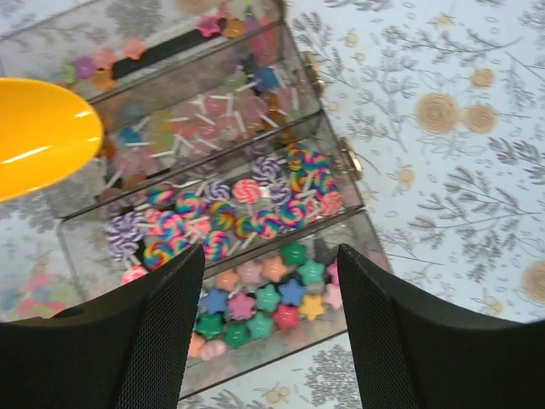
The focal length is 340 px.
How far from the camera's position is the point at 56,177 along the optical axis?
0.542 feet

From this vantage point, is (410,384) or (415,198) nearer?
(410,384)

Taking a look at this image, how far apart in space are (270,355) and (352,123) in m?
0.228

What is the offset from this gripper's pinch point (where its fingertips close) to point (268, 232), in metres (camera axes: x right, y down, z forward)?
(-0.002, 0.002, 0.149)

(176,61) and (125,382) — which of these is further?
(176,61)

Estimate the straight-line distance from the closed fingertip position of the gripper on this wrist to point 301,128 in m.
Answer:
0.148

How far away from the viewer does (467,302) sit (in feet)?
0.989

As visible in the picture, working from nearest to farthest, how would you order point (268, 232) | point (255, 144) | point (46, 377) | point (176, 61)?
point (46, 377)
point (255, 144)
point (268, 232)
point (176, 61)

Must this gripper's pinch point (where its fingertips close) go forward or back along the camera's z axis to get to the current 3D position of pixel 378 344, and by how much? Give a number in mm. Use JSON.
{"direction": "back", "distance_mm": 58}

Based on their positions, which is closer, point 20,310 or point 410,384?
point 410,384

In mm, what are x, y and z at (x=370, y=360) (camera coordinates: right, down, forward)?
(29, 45, 99)

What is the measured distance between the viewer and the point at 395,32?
0.319 meters

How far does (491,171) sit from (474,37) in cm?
13.0

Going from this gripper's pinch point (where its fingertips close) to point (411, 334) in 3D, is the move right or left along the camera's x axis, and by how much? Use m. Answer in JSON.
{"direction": "right", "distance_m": 0.030}

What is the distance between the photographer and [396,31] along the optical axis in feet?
1.045

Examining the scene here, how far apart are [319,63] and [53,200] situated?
28.9 centimetres

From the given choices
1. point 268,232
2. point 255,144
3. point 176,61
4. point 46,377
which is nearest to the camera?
point 46,377

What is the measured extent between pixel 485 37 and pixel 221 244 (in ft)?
1.036

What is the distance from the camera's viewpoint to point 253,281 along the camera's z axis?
0.974 feet

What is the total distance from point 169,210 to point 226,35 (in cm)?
17.7

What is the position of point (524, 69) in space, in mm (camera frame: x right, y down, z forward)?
(237, -131, 312)

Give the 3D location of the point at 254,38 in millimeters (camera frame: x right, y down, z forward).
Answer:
(-16, -142, 279)

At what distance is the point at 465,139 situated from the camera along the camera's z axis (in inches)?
12.21

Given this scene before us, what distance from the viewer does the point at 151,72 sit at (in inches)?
12.81

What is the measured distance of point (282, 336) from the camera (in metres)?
0.305

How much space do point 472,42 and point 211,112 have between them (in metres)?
0.257

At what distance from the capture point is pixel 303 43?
1.056 ft
